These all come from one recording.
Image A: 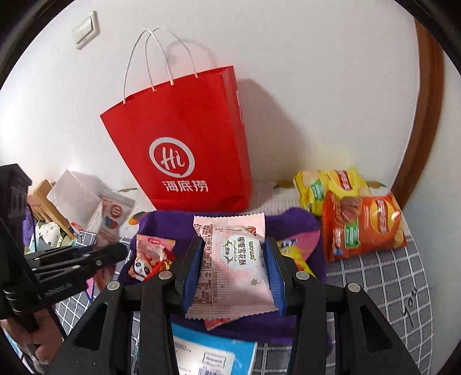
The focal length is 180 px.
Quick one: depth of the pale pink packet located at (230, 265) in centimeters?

It's about 10.0 centimetres away.

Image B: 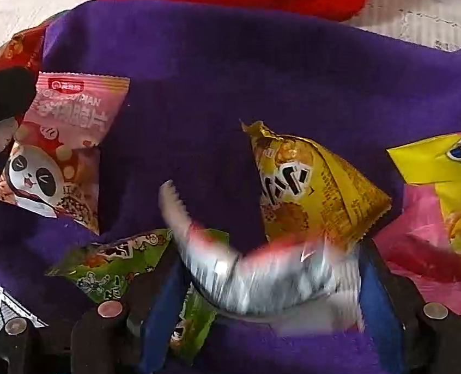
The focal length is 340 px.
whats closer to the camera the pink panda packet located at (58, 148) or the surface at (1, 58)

The surface at (1, 58), I think.

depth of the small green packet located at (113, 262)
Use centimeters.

It's about 14.2 centimetres away.

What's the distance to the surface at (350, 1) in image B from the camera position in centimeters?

Approximately 18.1 centimetres.

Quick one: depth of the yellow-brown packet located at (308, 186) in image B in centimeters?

Maybe 12.5 centimetres.

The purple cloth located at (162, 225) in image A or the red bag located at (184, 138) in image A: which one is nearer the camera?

It's the red bag.

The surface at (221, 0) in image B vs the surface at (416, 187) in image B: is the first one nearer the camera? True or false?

False

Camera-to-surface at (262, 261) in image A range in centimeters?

It's 10.2 centimetres away.

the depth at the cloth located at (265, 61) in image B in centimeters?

Roughly 19.3 centimetres.

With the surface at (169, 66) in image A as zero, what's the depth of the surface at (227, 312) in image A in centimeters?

Something like -17.7 centimetres.

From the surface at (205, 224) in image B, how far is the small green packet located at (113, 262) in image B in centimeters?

The distance is about 5.9 centimetres.

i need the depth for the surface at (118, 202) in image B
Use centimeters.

19.8 centimetres from the camera.

